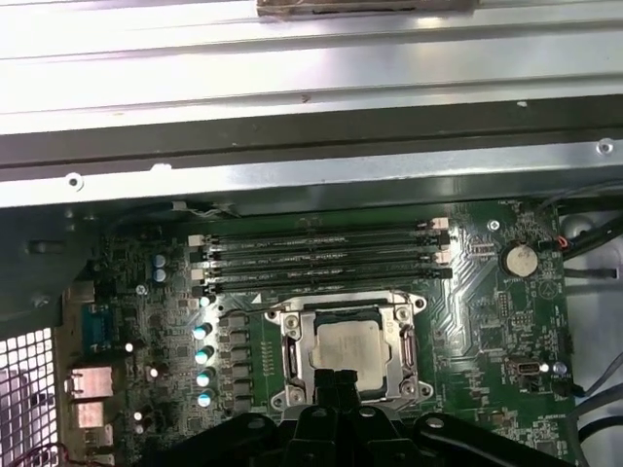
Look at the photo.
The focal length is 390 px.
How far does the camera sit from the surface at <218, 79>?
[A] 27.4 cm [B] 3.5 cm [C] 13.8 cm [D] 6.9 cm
A
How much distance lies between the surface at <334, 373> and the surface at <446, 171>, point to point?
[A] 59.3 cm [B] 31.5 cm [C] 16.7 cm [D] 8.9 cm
D
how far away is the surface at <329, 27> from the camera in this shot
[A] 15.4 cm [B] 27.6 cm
B
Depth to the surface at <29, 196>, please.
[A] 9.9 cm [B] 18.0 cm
A
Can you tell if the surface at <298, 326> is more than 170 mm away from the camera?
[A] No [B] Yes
B
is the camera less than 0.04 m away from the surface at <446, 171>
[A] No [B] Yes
A
